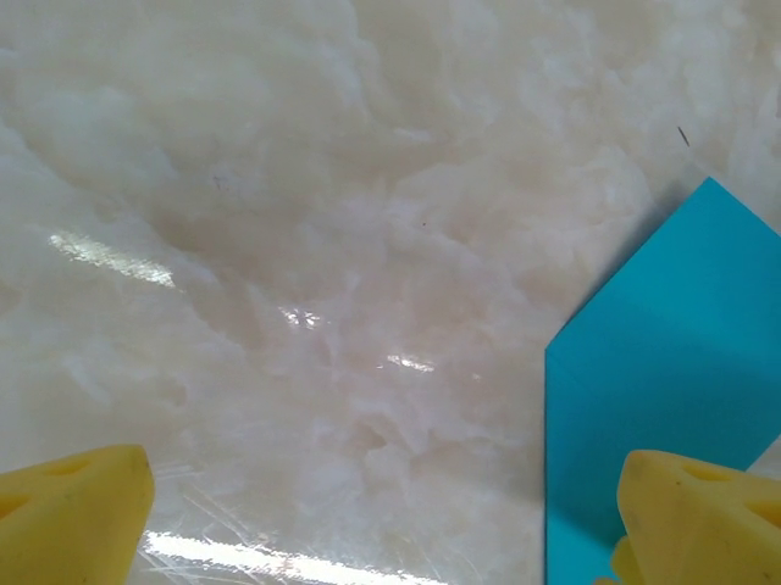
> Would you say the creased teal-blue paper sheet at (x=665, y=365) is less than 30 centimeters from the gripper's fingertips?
yes
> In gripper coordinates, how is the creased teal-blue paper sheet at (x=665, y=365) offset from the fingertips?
right: 11.8 centimeters, down: 4.2 centimeters, forward: 10.0 centimeters
